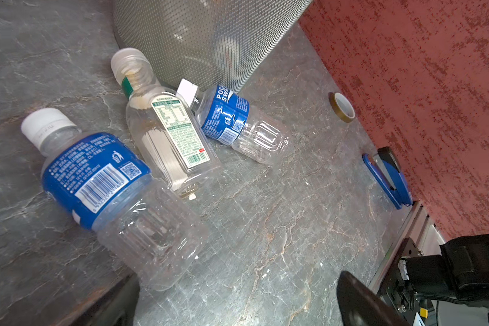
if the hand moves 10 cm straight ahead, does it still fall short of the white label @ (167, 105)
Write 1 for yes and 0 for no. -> 1
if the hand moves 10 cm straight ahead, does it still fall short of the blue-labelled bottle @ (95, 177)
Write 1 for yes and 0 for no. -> 0
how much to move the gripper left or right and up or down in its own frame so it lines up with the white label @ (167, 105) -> Left: 6.8 cm; up: 5.1 cm.
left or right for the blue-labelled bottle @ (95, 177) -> Left.
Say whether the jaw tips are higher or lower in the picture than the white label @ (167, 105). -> Lower.
